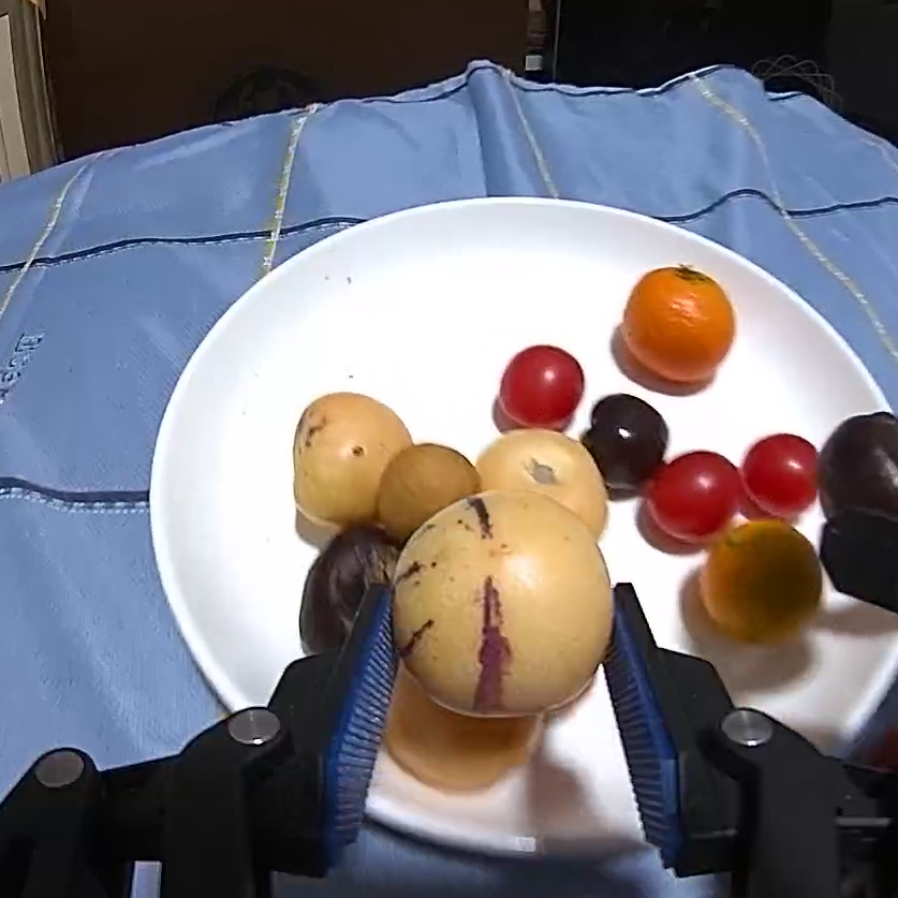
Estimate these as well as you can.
Confirm or deny: the orange at column 677, row 326 is wider than 3 cm.
yes
I'd like the distance from the camera to the white plate. Tell me briefly.
Approximately 27 cm.
